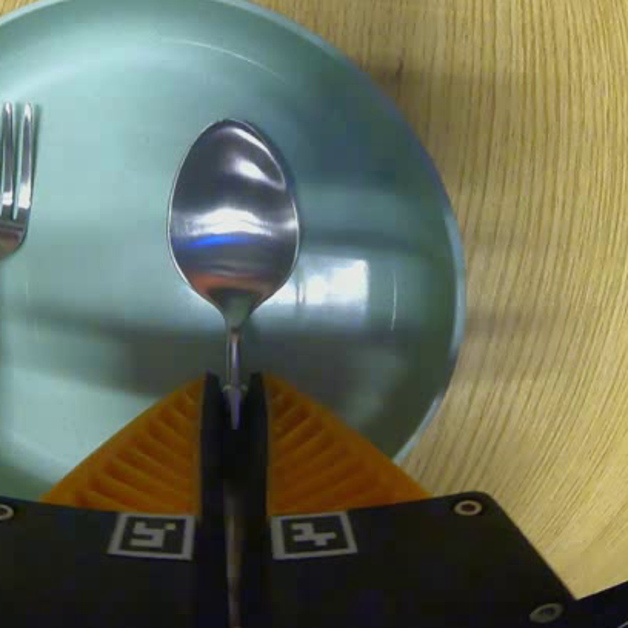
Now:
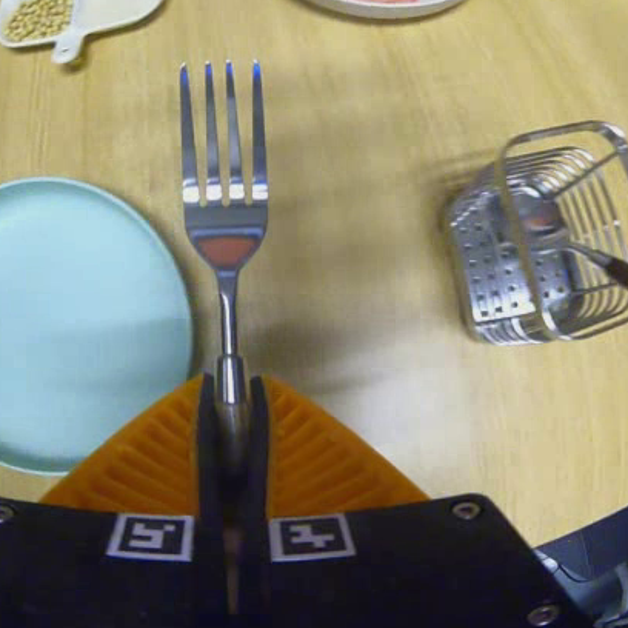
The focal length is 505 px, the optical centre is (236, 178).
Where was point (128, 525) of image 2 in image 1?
on the gripper
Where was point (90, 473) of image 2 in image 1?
on the gripper
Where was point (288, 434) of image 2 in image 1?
on the gripper
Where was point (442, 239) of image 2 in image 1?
out of view
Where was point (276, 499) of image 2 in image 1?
on the gripper
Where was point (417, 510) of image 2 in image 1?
on the gripper
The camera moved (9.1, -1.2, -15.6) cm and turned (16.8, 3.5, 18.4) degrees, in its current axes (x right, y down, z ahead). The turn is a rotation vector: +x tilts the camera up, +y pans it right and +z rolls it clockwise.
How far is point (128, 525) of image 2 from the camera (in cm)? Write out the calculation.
In image 1: it moves with the camera, so can't triangulate
Depth ≈ 6.1 cm
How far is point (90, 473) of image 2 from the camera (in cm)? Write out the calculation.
In image 1: it moves with the camera, so can't triangulate
Depth ≈ 8.4 cm
